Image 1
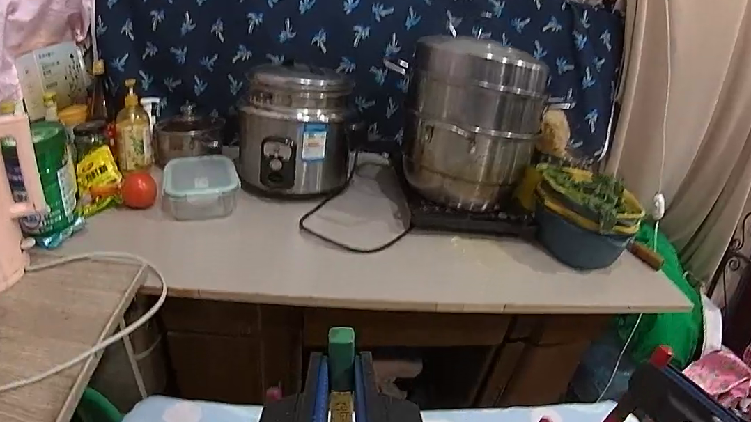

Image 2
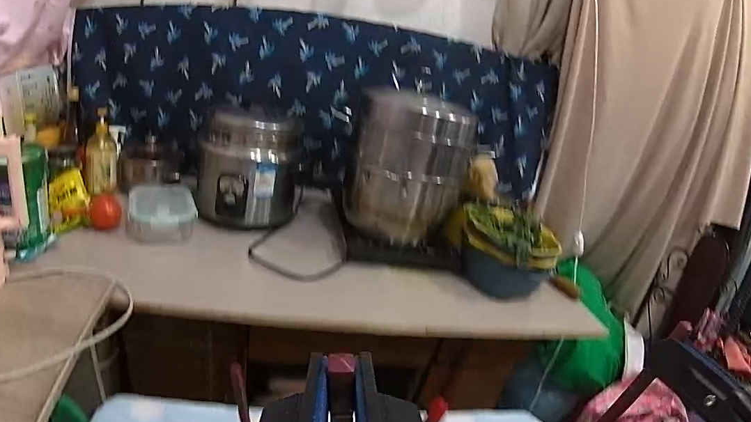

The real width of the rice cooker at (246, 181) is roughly 22.2 centimeters.
